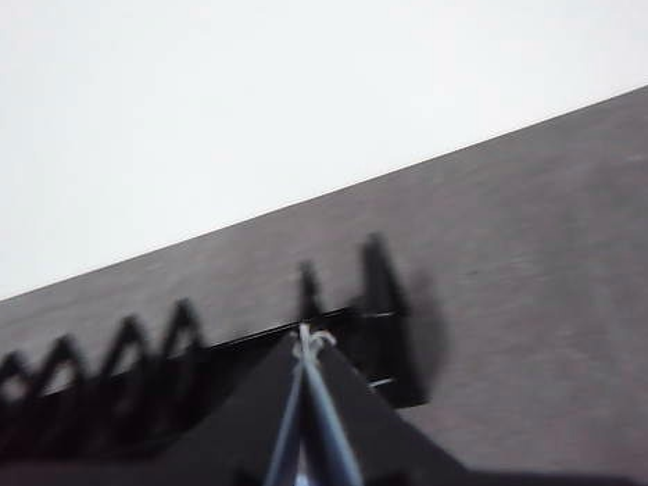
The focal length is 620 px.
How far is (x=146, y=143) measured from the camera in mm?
777

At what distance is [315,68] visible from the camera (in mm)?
729

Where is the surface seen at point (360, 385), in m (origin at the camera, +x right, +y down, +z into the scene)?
(0.006, 0.024, 0.106)

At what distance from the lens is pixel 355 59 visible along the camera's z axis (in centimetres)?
72.4

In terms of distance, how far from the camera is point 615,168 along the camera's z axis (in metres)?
0.610

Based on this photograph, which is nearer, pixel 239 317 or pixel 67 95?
pixel 239 317

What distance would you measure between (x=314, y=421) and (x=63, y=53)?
72.8 centimetres

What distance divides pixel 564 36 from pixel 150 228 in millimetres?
562

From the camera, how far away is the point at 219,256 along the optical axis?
76.2cm

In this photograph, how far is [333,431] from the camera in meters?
0.093

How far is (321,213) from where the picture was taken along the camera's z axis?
0.765 m

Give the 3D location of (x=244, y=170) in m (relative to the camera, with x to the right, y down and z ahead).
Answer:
(-0.101, -0.093, 0.793)

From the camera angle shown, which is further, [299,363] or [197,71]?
[197,71]

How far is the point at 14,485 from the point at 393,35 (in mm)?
712

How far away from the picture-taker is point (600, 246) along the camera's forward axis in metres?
0.514

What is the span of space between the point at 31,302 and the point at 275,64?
0.460 m

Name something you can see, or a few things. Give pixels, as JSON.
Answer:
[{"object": "rack", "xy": [146, 376]}]

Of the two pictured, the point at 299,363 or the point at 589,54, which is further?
the point at 589,54
